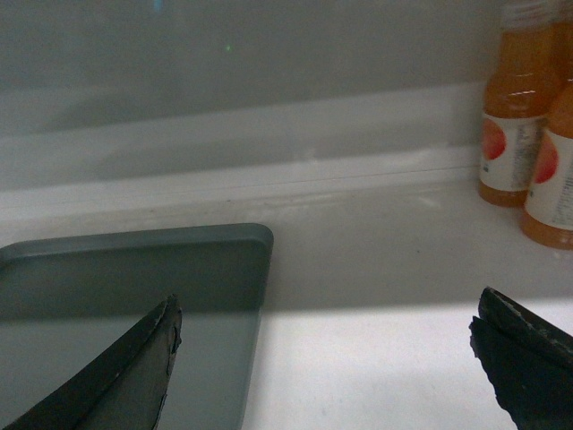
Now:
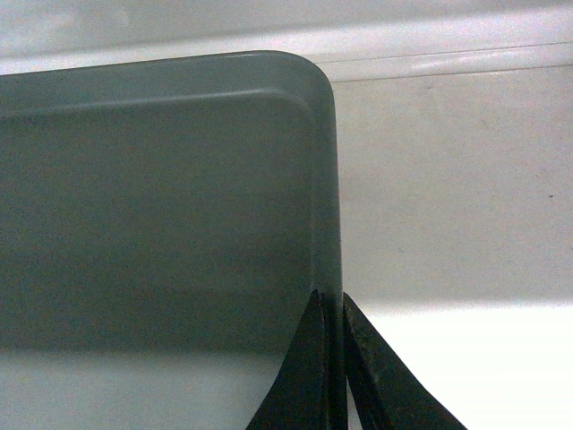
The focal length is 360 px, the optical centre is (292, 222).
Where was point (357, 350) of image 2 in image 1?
on the gripper
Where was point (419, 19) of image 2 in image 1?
[338, 156]
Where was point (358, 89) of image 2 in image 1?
[305, 198]
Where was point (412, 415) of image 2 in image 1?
on the gripper
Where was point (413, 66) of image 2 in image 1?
[340, 184]
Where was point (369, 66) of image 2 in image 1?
[312, 185]
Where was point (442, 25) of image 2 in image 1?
[353, 159]
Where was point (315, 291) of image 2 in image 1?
on the gripper
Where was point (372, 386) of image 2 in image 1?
on the gripper
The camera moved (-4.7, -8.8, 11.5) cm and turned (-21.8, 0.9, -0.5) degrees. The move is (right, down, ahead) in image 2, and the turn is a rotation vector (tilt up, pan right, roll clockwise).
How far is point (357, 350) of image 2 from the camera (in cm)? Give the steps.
Match in image 1: it moves with the camera, so can't triangulate
Depth by eye ~ 7.6 cm
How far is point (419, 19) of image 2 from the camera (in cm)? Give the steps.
Match in image 1: (338, 156)
Lens distortion: small
Corrected for the turn = (338, 156) rotated by (21.8, -0.9, 0.5) degrees = (340, -4)
Parallax in x = 340 - 419 = -79 px
Pixels from centre = 340 - 292 = 48 px
Depth = (focal length * move right - pixels from centre * move ahead) / parallax = (360 * (-4.7) - 48 * 11.5) / (-79) = (-1692 - 552) / (-79) = -2244 / (-79) = 28.4 cm
